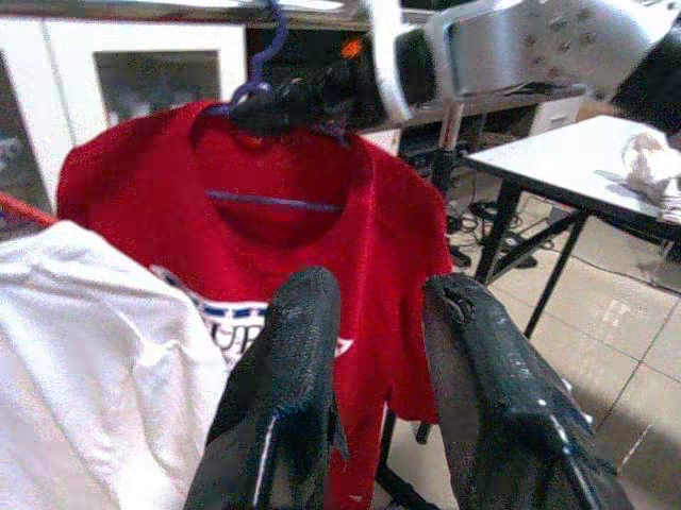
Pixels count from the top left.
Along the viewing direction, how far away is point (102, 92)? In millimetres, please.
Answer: ~813 millimeters
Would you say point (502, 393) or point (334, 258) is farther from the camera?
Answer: Point (334, 258)
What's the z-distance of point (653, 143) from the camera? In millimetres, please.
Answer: ~575 millimeters
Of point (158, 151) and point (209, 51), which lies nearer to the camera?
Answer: Point (158, 151)
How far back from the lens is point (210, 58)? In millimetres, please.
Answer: ~884 millimeters
